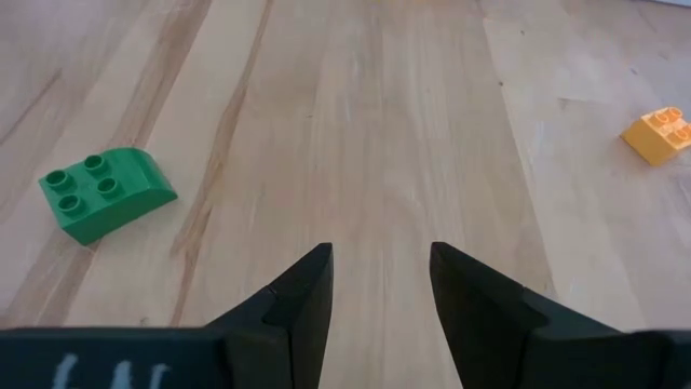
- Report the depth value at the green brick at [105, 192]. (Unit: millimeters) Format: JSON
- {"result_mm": 149}
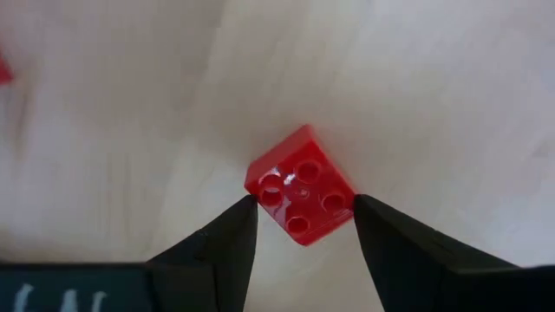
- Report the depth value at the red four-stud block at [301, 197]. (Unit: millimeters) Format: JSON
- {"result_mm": 100}
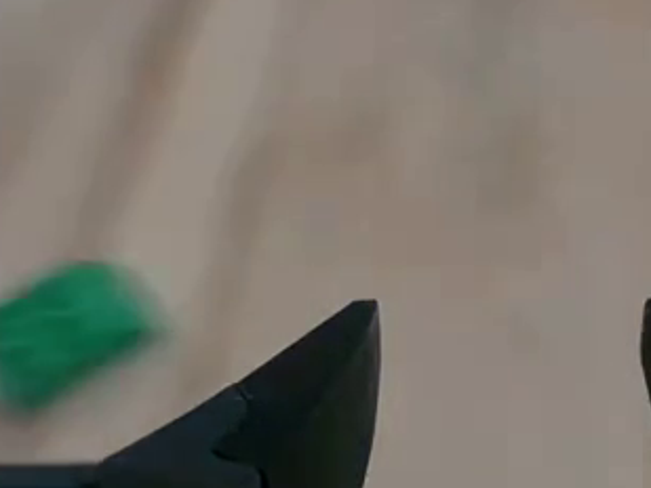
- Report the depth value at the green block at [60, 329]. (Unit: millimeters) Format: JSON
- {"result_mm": 210}
